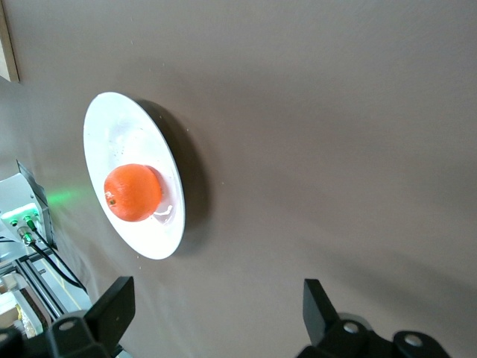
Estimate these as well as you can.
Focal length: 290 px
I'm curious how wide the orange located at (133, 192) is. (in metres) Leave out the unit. 0.065
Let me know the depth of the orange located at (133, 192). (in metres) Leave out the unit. 0.335
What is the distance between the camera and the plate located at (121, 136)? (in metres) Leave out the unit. 0.384
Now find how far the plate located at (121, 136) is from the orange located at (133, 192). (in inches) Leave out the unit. 3.7
